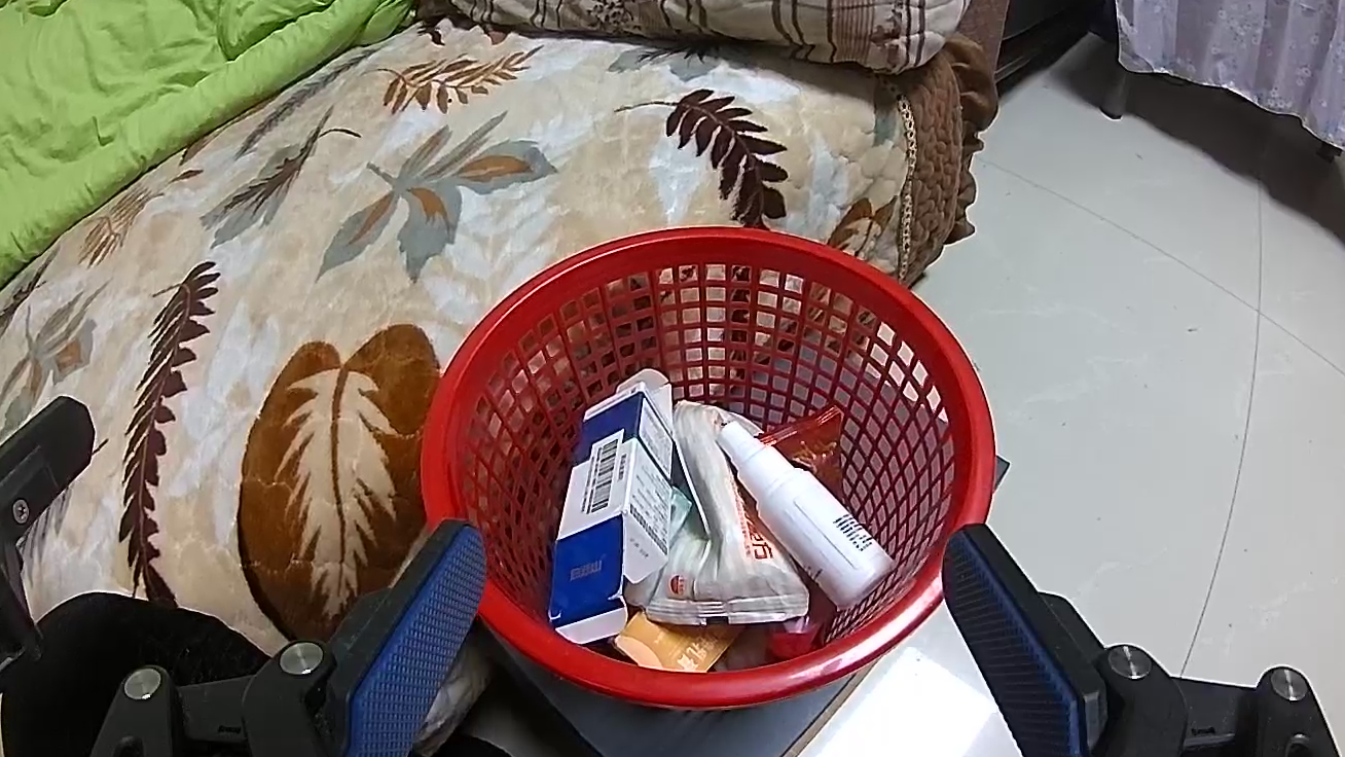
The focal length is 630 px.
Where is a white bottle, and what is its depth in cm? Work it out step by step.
Position in the image: (802, 513)
Edges: (770, 532), (823, 484)
Apparent size = √((823 − 770)² + (532 − 484)²) = 72 px
Actual size ≈ 3.0 cm
Distance from the camera = focal length × actual size / apparent size = 630 × 3.0 / 72 = 26.2 cm
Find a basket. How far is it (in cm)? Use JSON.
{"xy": [773, 327], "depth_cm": 31.2}
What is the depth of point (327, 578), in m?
0.225
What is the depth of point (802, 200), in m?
0.390
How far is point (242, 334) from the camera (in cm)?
26.5
